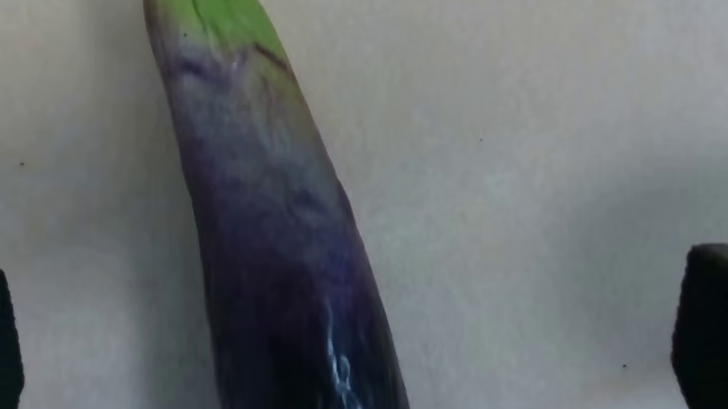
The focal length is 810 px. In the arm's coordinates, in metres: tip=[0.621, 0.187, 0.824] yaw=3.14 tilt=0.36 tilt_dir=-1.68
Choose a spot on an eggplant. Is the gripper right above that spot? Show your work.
Eggplant: pixel (308, 372)
Spot straight below the gripper: (332, 253)
Error right in the picture ≈ -0.006 m
Error up in the picture ≈ -0.023 m
Picture right, in the arm's axes = (cos(yaw), sin(yaw)) = (cos(3.14), sin(3.14)) = (-1.000, 0.002)
Picture up, in the arm's axes = (-sin(yaw), cos(yaw)) = (-0.002, -1.000)
Move = error right × picture right + error up × picture up = -0.006 × (-1.000, 0.002) + (-0.023) × (-0.002, -1.000) = (0.006, 0.023) m
Target = tip + move = (0.621, 0.187) + (0.006, 0.023) = (0.627, 0.210) m
Distance to move = √(0.006² + 0.023²) = 0.024 m
Lined up (within 0.02 m)? 0.024 ≥ 0.02, so no
